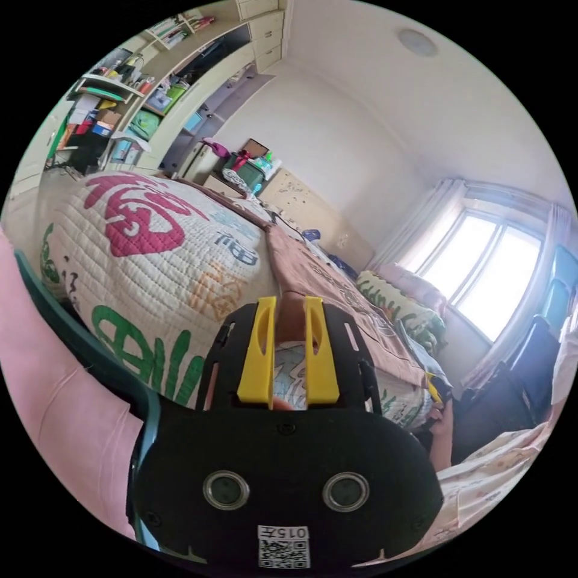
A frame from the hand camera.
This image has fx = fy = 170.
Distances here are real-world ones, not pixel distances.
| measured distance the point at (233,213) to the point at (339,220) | 287 centimetres |
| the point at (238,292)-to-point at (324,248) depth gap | 293 centimetres |
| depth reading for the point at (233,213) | 65 centimetres |
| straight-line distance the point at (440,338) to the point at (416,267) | 155 centimetres |
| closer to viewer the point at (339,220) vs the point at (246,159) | The point at (246,159) |
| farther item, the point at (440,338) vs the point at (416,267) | The point at (416,267) |
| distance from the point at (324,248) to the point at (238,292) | 315 centimetres |
